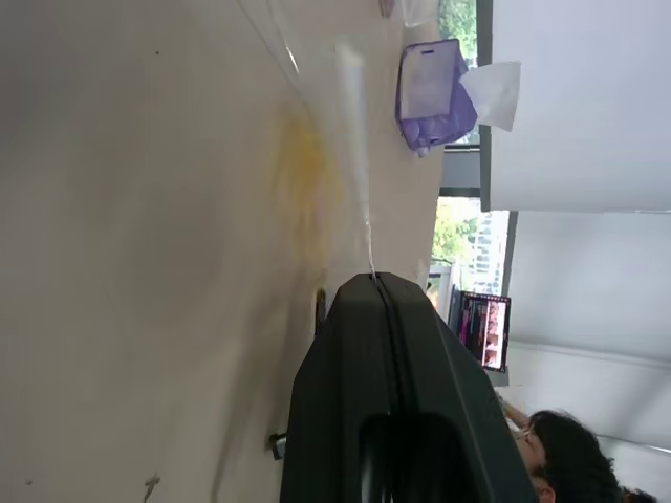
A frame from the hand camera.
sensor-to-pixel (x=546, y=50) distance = 80.0 cm
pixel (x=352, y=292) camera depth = 8.2 cm
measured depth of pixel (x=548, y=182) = 115.6 cm
